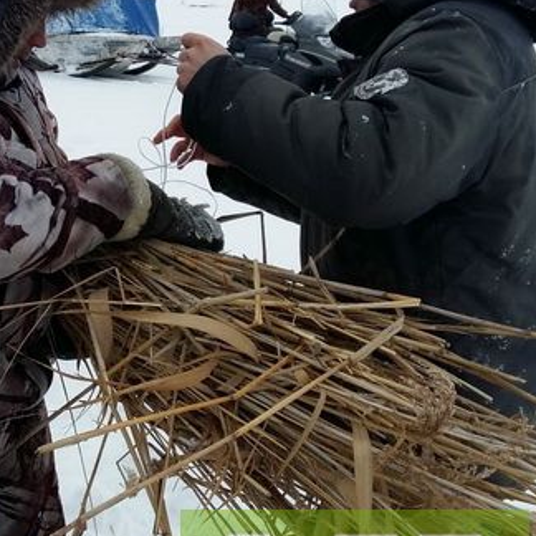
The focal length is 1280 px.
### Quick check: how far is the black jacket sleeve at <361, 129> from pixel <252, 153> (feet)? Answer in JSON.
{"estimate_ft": 0.6}

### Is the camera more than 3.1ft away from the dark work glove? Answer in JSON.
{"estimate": true}

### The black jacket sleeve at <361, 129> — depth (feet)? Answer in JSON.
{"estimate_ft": 6.4}

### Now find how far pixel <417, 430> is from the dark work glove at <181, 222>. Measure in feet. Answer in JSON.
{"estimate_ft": 1.9}

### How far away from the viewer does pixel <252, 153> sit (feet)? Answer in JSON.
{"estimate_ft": 6.7}

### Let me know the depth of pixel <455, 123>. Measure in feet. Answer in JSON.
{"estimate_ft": 6.4}

